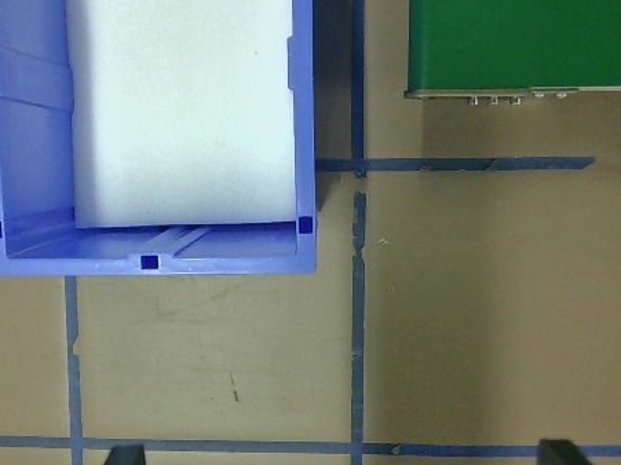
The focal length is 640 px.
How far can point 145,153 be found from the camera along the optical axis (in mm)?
485

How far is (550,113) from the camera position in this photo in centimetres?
50.2

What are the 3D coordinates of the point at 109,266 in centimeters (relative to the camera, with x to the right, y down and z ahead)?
(-12.3, 2.1, 38.6)

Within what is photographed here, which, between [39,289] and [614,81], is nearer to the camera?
[614,81]

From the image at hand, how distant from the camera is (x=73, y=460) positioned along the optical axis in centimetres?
55.1

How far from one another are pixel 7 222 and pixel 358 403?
31.0 centimetres

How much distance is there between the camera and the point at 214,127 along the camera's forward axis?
48.1 centimetres

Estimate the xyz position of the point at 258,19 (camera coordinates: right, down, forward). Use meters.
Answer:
(-0.039, -0.158, 0.471)

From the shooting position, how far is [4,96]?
0.39 meters

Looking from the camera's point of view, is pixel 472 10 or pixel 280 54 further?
pixel 280 54

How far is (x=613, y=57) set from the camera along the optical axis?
42.7 cm

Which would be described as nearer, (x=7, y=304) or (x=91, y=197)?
(x=91, y=197)

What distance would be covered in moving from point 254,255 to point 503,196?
0.23 meters

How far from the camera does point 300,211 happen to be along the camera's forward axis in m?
0.38

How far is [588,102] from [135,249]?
0.36 meters

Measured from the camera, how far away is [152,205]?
489 millimetres

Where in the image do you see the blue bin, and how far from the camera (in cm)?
[15, 105], 40.2 cm

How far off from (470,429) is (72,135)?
40.0 centimetres
